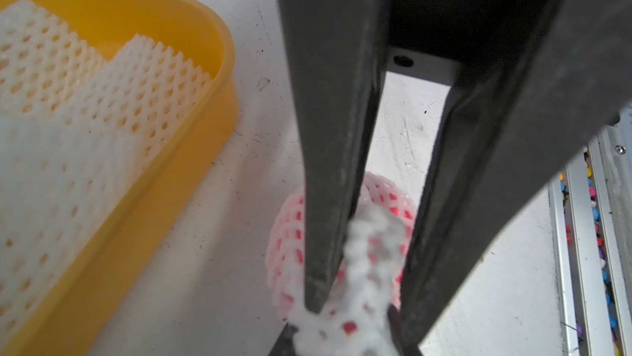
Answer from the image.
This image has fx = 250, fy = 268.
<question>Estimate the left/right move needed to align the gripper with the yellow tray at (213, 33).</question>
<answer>Left: 0.09 m</answer>
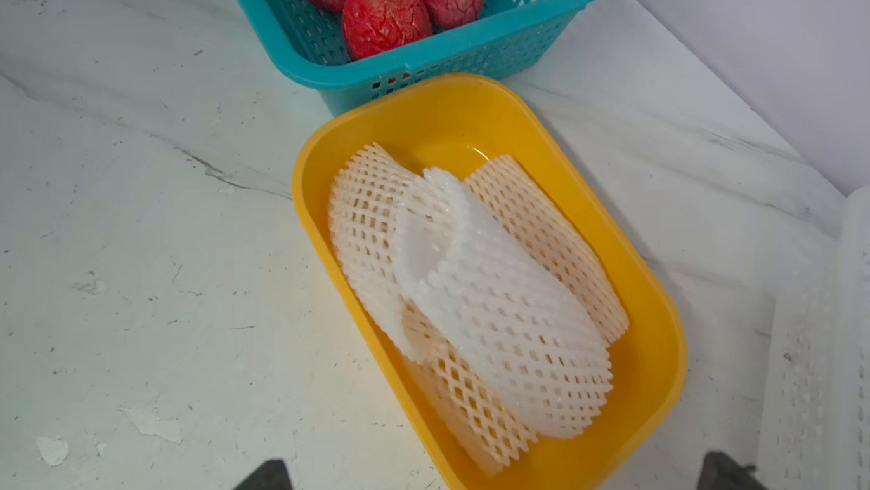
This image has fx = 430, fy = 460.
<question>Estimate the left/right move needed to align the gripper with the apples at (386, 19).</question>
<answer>Left: 0.08 m</answer>
